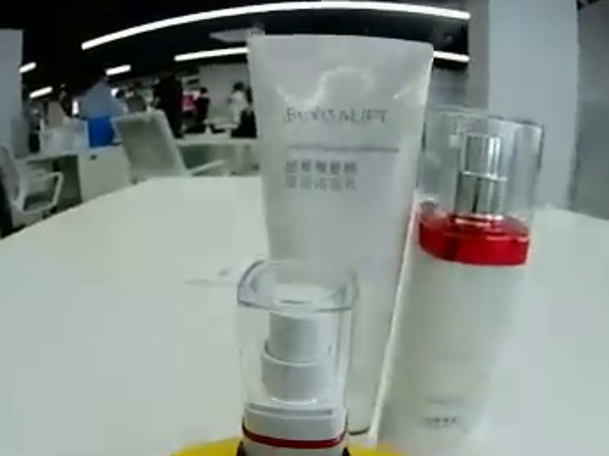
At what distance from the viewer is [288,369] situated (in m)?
0.082

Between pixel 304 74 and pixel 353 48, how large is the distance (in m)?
0.018

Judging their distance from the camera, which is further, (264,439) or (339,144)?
(339,144)

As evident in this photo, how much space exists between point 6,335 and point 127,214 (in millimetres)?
399

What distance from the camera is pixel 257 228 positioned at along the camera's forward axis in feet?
1.749

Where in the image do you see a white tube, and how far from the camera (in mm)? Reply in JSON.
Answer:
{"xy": [339, 185], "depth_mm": 114}

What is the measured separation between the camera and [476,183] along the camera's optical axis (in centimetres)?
11.1

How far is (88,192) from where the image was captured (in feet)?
8.065

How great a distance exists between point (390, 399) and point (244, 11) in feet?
16.308

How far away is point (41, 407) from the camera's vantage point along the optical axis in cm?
17.2

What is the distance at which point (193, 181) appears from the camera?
3.027ft

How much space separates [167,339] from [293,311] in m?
0.219

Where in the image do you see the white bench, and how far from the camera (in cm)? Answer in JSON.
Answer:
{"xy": [35, 362], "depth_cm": 21.6}

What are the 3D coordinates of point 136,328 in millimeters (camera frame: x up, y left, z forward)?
(-80, 138, 273)

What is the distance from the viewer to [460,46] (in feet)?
13.999

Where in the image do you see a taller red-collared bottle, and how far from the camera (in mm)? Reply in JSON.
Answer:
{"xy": [465, 274], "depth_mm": 109}

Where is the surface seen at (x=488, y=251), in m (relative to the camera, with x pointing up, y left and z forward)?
(-0.006, -0.058, 0.106)

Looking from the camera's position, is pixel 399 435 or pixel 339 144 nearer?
pixel 339 144

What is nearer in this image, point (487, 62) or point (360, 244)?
point (360, 244)

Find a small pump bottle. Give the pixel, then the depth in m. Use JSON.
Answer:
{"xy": [297, 406], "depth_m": 0.084}

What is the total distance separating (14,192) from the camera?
218.2 centimetres
